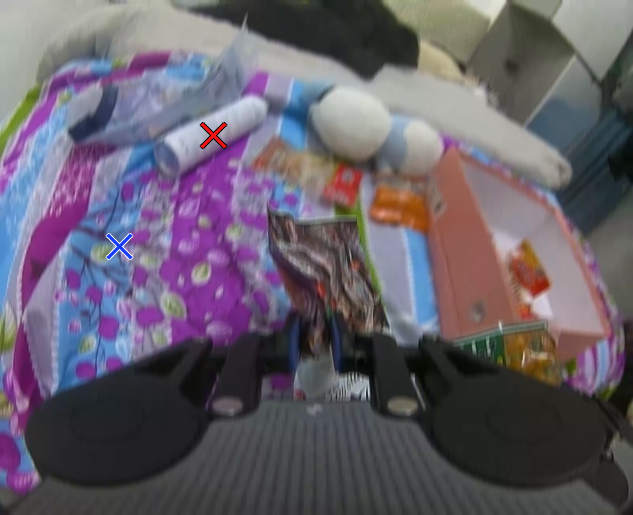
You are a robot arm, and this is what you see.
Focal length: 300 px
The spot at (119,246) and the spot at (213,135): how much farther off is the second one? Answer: 10.7 centimeters behind.
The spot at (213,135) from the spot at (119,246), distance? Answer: About 19.7 centimeters.
